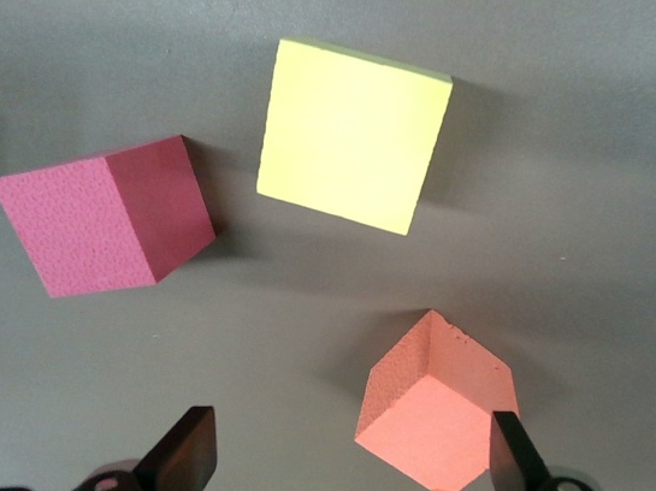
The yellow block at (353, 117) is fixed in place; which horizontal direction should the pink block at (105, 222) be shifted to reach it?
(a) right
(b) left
a

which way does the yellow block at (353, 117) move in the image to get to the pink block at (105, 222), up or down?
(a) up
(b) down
b

